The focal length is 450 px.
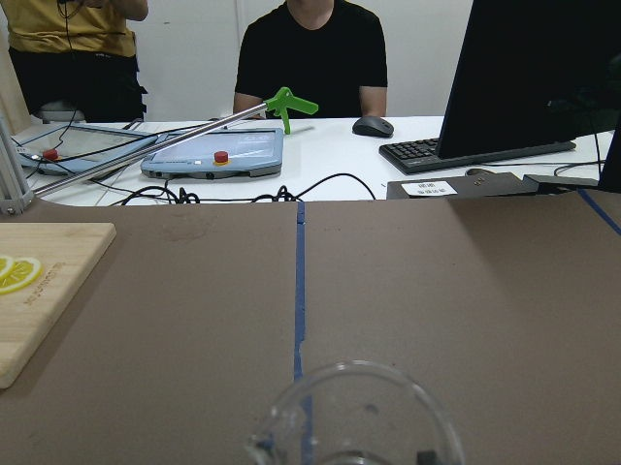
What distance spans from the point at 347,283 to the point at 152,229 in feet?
0.876

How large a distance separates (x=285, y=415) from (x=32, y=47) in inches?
64.18

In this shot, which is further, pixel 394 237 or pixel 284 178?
pixel 284 178

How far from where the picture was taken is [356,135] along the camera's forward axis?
1158 millimetres

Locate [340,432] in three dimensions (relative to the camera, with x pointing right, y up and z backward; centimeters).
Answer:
(1.9, -13.5, -30.0)

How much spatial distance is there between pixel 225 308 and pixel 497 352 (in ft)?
0.841

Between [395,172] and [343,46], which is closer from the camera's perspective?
[395,172]

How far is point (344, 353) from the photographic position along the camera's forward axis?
15.56 inches

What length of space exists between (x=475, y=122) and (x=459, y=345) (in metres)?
0.380

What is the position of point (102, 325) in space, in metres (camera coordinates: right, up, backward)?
(-0.200, -0.090, -0.428)

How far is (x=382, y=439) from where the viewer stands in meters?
0.298

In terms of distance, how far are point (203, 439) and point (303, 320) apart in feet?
0.469

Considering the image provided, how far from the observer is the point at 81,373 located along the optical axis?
0.378m

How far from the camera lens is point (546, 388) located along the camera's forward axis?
1.185 ft

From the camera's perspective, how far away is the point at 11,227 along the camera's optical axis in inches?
21.51

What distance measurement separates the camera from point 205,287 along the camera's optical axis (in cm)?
47.5

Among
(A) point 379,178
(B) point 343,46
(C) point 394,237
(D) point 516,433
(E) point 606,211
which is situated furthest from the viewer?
(B) point 343,46

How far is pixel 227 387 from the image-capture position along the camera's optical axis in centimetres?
36.6

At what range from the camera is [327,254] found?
0.526 m

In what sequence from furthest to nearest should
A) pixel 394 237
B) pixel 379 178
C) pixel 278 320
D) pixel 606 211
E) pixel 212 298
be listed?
pixel 379 178 → pixel 606 211 → pixel 394 237 → pixel 212 298 → pixel 278 320

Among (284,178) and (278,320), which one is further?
(284,178)

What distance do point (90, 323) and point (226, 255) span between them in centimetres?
15.9

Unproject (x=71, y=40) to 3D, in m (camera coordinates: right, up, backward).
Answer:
(-0.787, 0.626, -1.464)
